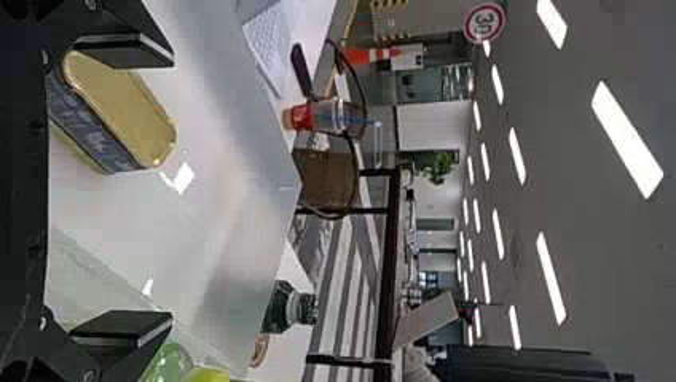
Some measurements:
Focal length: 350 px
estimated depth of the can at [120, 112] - 24 cm
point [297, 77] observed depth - 105 cm
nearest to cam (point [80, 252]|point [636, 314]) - point [80, 252]
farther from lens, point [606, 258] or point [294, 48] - point [606, 258]
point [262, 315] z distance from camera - 38 cm
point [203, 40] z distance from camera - 39 cm
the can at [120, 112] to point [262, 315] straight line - 25 cm
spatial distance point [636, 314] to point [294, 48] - 350 cm
